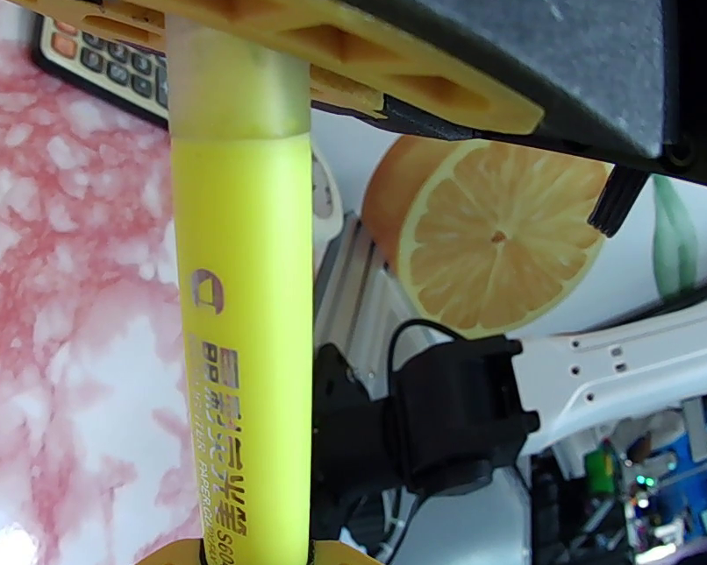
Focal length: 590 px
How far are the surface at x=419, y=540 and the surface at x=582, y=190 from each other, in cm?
38.7

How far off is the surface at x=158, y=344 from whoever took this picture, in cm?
30.9

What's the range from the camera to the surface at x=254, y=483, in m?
0.068

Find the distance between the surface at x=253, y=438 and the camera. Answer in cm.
6.6

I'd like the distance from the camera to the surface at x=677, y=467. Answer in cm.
293.5

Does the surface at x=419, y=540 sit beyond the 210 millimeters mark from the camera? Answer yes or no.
Yes

